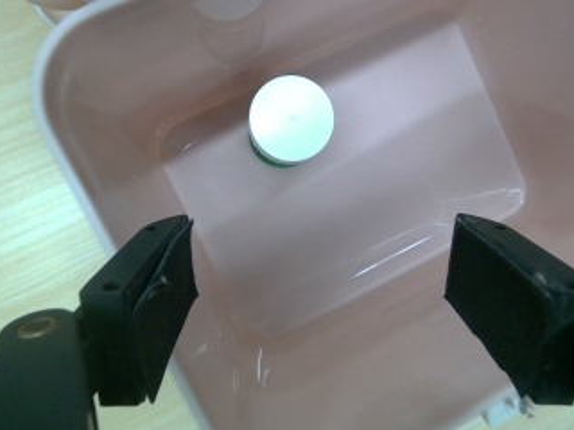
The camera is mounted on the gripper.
The white cap located at column 289, row 119 is approximately 4.0 centimeters in width.
